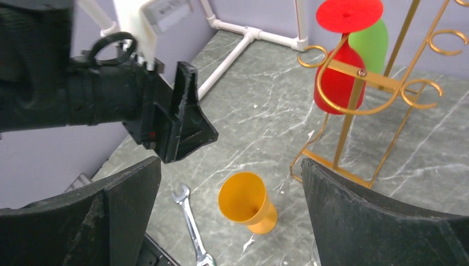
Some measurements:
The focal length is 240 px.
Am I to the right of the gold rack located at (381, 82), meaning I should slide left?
No
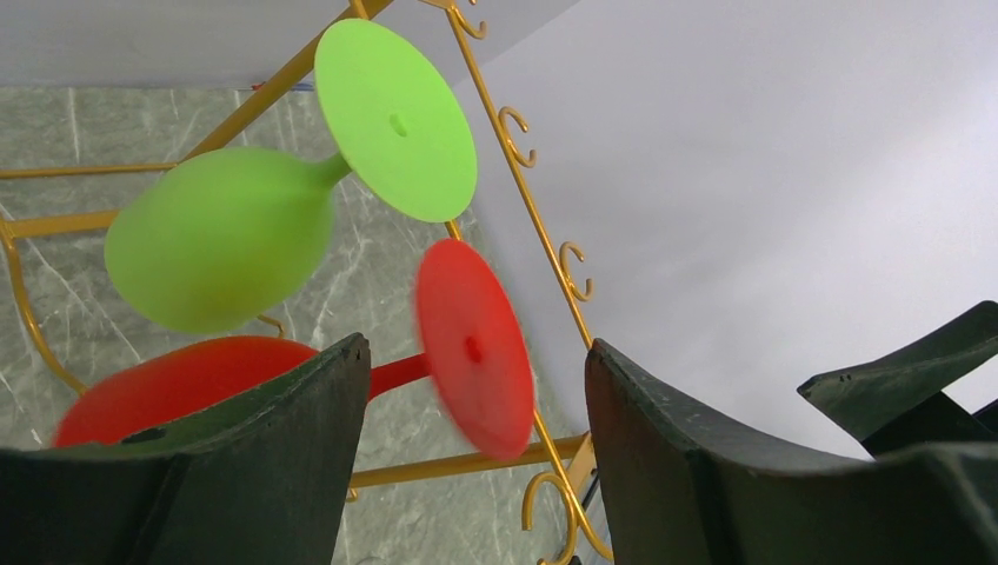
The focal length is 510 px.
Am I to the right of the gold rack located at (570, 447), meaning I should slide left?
No
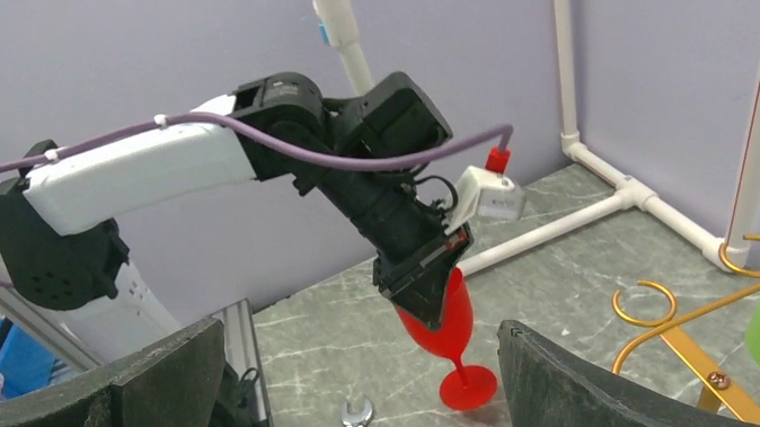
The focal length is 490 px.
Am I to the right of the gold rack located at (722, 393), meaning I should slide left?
No
